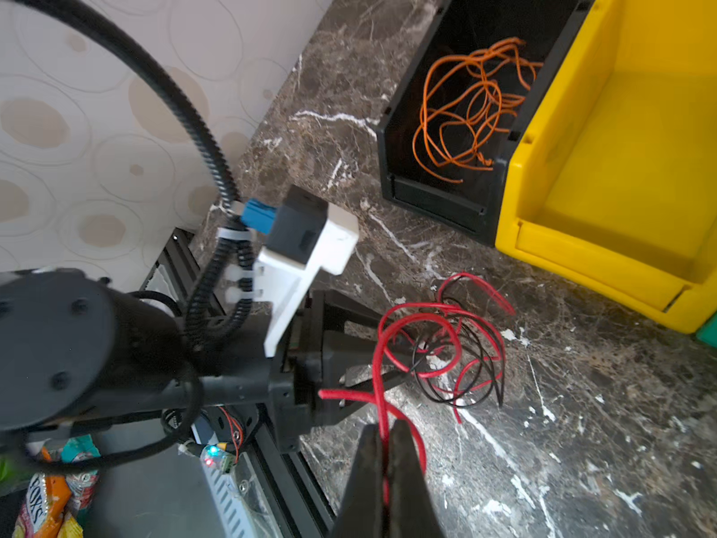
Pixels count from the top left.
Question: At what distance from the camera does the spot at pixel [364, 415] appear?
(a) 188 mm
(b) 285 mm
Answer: b

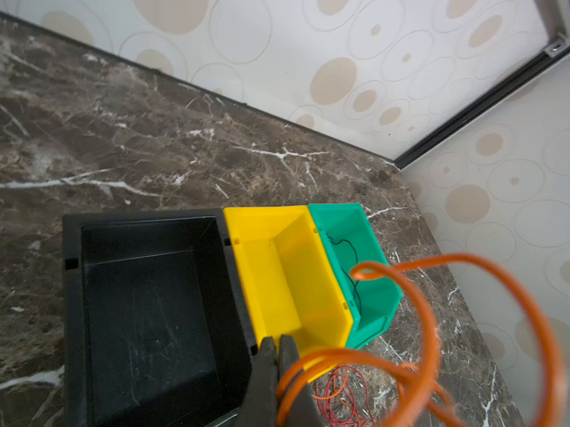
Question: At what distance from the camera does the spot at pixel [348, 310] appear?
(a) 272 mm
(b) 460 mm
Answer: a

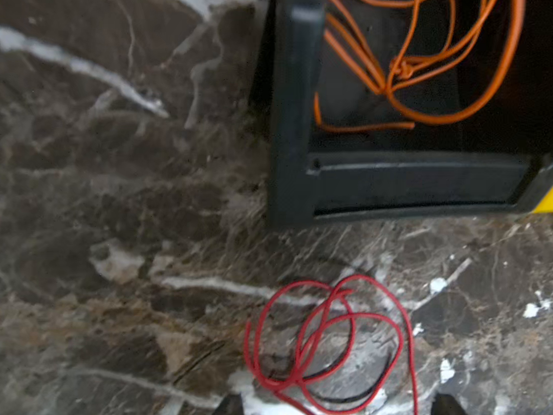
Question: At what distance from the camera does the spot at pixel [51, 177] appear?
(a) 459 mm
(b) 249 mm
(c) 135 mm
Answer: c

